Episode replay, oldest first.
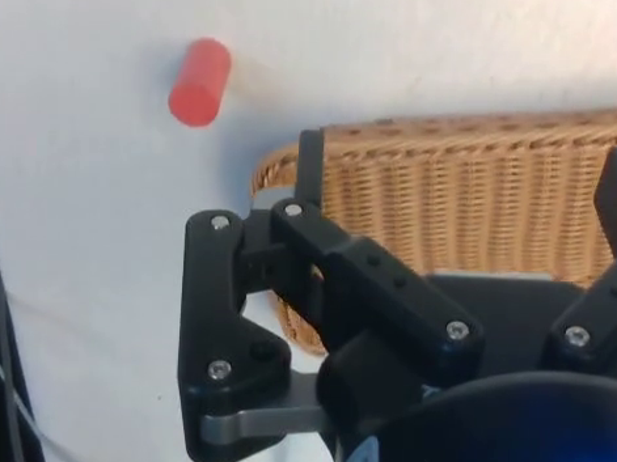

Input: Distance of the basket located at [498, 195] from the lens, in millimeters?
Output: 553 mm
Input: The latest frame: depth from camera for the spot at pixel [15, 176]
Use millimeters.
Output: 590 mm
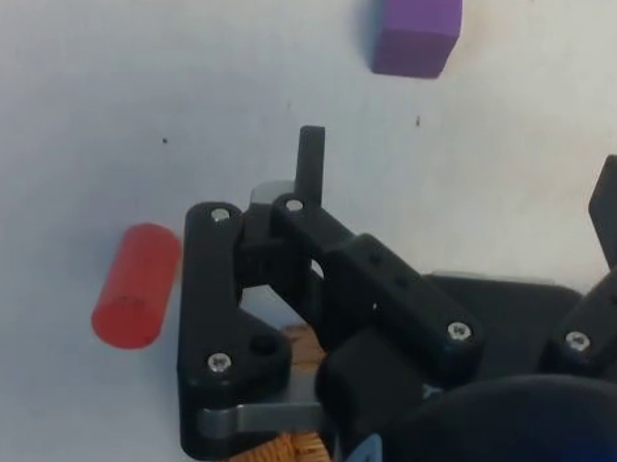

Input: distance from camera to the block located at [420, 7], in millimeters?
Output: 296 mm
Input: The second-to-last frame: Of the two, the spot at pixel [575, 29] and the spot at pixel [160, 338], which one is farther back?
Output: The spot at pixel [160, 338]
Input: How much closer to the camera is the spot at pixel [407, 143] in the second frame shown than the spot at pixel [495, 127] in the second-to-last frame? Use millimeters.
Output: 151 mm
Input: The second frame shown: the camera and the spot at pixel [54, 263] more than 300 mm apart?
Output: Yes
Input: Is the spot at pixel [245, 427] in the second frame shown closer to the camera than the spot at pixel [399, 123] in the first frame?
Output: Yes
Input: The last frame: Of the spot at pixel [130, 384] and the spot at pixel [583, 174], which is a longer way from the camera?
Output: The spot at pixel [130, 384]
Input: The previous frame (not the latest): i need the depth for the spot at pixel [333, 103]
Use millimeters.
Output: 529 mm
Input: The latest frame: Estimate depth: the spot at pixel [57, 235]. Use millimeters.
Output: 392 mm
